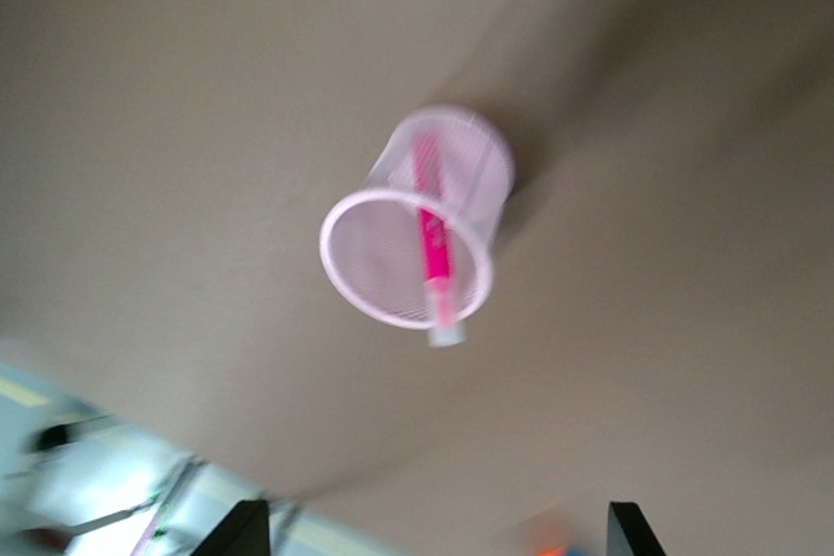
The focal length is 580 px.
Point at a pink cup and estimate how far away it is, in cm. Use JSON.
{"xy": [388, 280], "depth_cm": 33.2}
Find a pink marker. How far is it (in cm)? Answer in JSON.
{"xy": [434, 246], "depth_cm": 30.7}
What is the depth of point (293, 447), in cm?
63.5
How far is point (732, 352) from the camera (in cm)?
41.4
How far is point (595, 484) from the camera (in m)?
0.566
